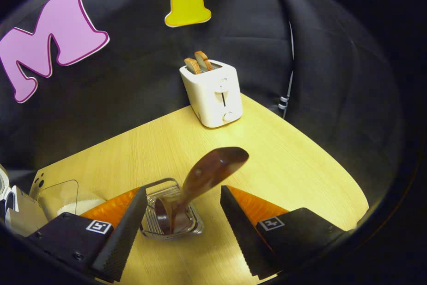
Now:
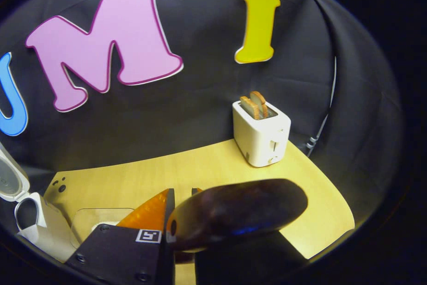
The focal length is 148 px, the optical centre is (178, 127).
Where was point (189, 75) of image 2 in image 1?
[120, 46]
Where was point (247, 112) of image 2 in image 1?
[190, 70]
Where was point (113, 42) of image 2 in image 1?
[50, 35]
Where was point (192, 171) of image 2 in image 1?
[146, 143]
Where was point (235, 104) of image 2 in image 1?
[182, 68]
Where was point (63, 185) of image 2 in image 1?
[42, 180]
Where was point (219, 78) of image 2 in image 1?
[152, 44]
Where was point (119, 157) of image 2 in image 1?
[81, 141]
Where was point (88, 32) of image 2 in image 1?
[33, 32]
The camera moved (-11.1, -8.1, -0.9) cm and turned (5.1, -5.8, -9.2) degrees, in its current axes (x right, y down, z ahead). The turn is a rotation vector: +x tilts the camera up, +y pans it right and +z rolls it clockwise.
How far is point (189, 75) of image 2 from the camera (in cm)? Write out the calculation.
Match in image 1: (120, 46)
Lens distortion: too large to triangulate
Depth by eye ≈ 36.2 cm
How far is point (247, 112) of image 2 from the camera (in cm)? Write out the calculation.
Match in image 1: (190, 70)
Lens distortion: too large to triangulate
Depth by eye ≈ 42.4 cm
